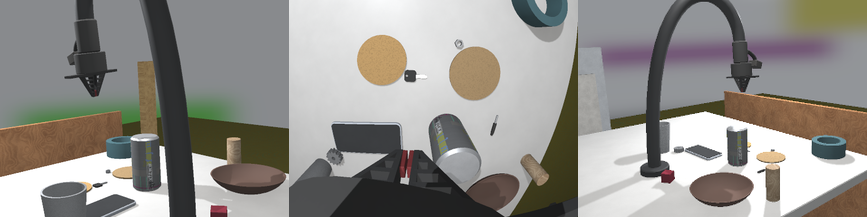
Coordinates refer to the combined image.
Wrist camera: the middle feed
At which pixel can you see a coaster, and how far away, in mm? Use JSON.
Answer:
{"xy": [381, 60], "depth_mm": 273}

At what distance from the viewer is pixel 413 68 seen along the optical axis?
0.288m

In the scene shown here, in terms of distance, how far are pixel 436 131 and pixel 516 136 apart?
0.206 metres

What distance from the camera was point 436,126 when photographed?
0.289m

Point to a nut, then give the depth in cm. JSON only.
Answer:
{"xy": [456, 43], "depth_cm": 27.3}

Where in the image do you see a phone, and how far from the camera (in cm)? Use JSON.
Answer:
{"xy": [366, 136], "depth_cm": 31.6}

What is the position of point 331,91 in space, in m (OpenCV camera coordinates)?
(-0.192, -0.032, 0.285)

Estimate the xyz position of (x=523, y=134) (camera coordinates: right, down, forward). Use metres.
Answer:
(0.210, 0.062, 0.362)

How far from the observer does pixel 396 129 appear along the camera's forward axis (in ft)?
1.037

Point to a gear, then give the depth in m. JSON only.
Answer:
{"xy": [334, 156], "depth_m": 0.318}

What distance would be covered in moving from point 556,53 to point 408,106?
0.341 m

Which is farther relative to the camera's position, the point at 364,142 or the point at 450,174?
the point at 364,142

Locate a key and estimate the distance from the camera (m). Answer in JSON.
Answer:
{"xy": [412, 75], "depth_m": 0.289}

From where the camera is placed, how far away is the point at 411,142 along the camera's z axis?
1.108 feet

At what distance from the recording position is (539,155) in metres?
0.395

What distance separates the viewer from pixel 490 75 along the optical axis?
0.301 metres

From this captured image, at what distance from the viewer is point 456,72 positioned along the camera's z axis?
0.293 metres

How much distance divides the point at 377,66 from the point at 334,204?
28.2 cm

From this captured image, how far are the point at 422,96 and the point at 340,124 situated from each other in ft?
0.564

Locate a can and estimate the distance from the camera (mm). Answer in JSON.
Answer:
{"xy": [453, 149], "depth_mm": 212}

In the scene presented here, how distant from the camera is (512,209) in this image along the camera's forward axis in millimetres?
475
